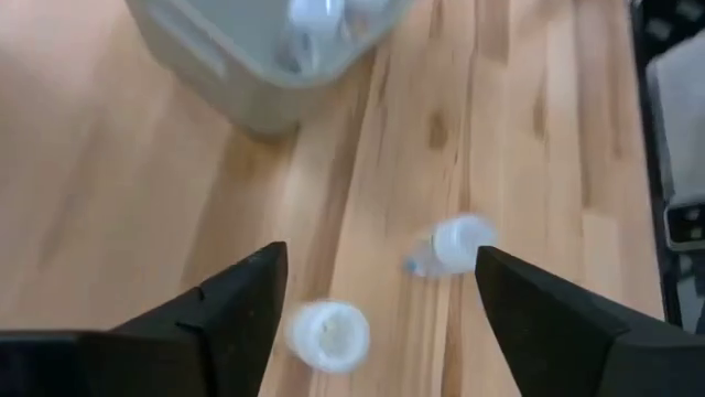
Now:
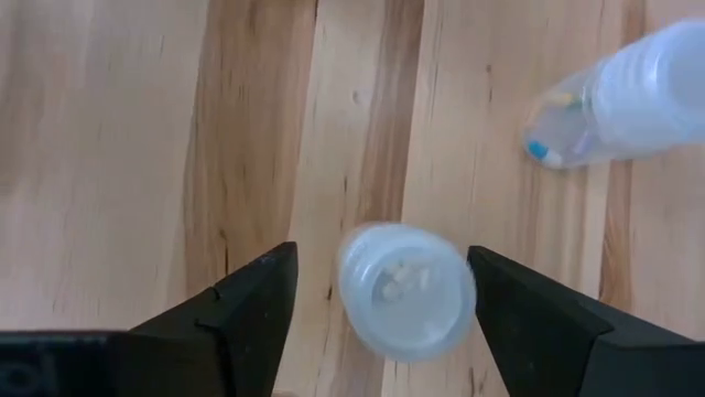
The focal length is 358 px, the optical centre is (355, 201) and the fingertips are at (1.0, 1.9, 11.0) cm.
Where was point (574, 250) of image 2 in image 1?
[430, 332]
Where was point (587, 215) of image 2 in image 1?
[438, 308]
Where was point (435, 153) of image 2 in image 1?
[352, 260]
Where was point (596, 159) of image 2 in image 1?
[444, 274]
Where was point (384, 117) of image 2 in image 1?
[324, 233]
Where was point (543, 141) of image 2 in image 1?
[415, 260]
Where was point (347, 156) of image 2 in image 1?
[297, 259]
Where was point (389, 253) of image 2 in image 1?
[326, 314]
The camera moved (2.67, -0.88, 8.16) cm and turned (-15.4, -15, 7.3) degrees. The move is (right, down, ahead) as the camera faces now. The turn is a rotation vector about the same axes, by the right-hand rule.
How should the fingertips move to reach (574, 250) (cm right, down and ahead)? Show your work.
Same point in image 1: (430, 332)
Lens distortion: small, but there's too little parallax to triangulate reliably
Depth ≈ 14.7 cm
Right of the camera = (x - centre x) * depth / focal length = (574 - 355) * 14.7 / 358 = 9.0 cm
Down from the camera = (y - centre y) * depth / focal length = (250 - 201) * 14.7 / 358 = 2.0 cm
From the fingertips = (right, down, depth) - fingertips = (9.0, 2.0, 14.7) - (1.0, 1.9, 11.0) = (8.0, 0.1, 3.7) cm
Between the fingers? no
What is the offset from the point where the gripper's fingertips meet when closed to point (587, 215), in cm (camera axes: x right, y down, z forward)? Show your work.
Same point in image 1: (438, 308)
Lens distortion: small
Corrected for the turn = (438, 308) rotated by (15.4, 15, -7.3) degrees = (548, 196)
Shift in x = 548 - 587 = -39 px
Pixels from centre = 548 - 355 = 193 px
Depth = (focal length * move right - pixels from centre * move ahead) / shift = (358 * 2.67 - 193 * 8.16) / (-39) = (955.86 - 1574.88) / (-39) = -619.02 / (-39) = 15.9 cm
Right of the camera = (x - centre x) * depth / focal length = (587 - 355) * 15.9 / 358 = 10.3 cm
Down from the camera = (y - centre y) * depth / focal length = (215 - 201) * 15.9 / 358 = 0.6 cm
From the fingertips = (right, down, depth) - fingertips = (10.3, 0.6, 15.9) - (1.0, 1.9, 11.0) = (9.3, -1.3, 4.9) cm
Between the fingers? no
